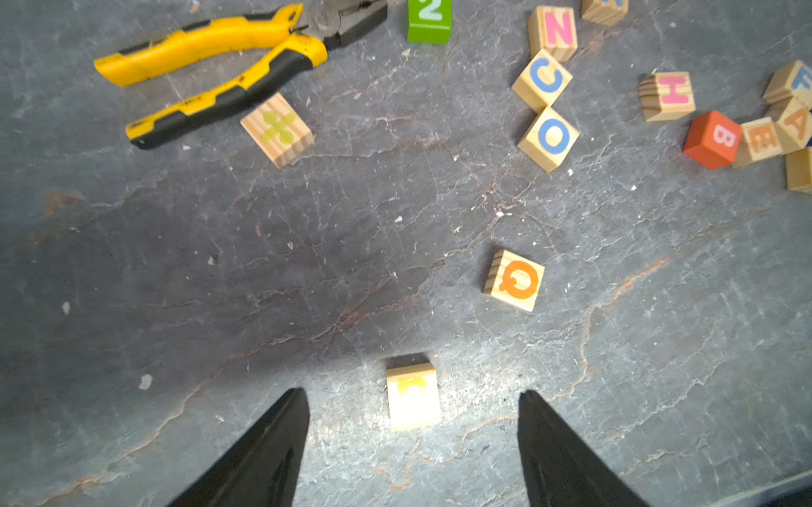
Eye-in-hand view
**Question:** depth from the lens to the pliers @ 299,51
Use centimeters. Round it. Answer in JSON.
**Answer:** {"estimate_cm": 18}

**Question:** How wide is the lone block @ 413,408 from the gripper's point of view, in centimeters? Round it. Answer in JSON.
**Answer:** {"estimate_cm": 3}

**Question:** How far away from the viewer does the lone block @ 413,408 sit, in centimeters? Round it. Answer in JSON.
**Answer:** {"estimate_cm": 17}

